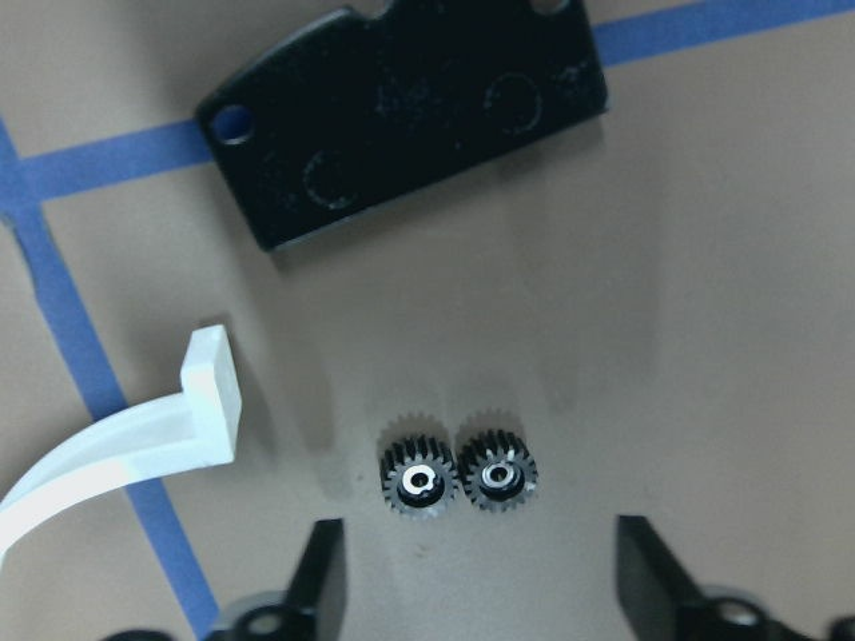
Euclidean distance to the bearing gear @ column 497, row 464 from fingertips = 2.5 centimetres
